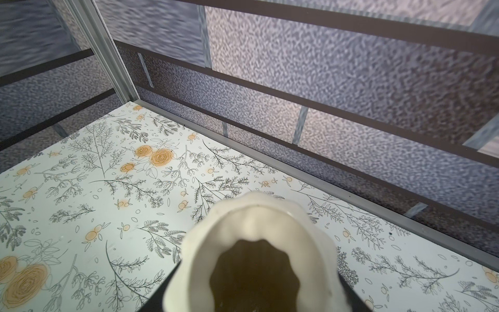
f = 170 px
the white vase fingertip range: 0.017 m
